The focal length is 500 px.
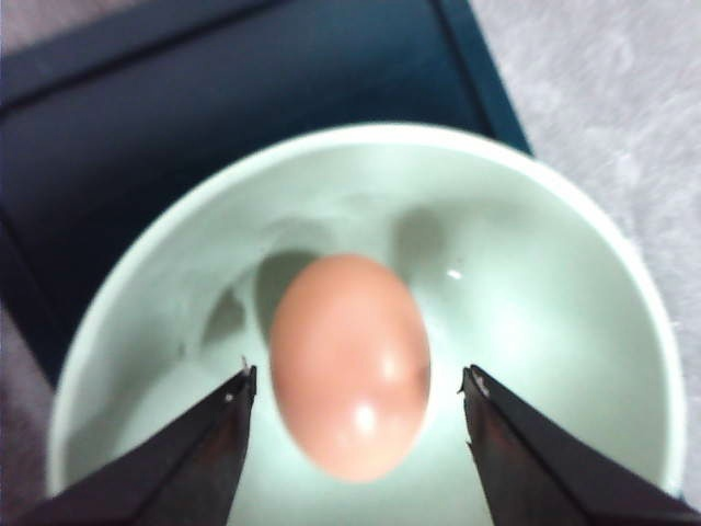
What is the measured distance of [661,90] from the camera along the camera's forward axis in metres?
0.184

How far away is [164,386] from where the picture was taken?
0.423 feet

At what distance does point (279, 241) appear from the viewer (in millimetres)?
150

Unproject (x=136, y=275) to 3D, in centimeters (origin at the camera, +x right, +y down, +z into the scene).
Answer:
(-4.4, 0.3, 9.6)

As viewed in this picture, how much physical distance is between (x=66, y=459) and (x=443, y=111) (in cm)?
13.9

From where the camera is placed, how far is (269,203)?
0.119 meters

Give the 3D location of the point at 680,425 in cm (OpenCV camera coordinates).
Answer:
(7.2, 3.7, 11.4)

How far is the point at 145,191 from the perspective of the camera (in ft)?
0.482

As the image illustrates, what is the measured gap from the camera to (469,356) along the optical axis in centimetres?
16.3

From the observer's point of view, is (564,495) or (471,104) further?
(471,104)

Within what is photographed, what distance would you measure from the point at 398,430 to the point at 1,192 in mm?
127

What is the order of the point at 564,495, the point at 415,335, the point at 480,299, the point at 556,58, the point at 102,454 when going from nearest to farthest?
the point at 564,495, the point at 102,454, the point at 415,335, the point at 480,299, the point at 556,58

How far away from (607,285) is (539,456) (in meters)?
0.051

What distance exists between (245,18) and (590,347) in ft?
0.444

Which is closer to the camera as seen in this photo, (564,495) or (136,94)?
(564,495)

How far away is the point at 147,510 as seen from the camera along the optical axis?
0.073 meters

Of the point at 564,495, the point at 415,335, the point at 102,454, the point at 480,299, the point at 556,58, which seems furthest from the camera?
the point at 556,58

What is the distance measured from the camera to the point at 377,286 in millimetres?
130

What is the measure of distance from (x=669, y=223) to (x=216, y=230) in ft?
0.539

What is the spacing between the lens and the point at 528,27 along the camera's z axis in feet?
0.566

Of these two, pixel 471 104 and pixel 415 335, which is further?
pixel 471 104

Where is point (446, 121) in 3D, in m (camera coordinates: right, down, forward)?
(0.027, -0.047, 0.165)

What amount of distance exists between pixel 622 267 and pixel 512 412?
0.043 meters
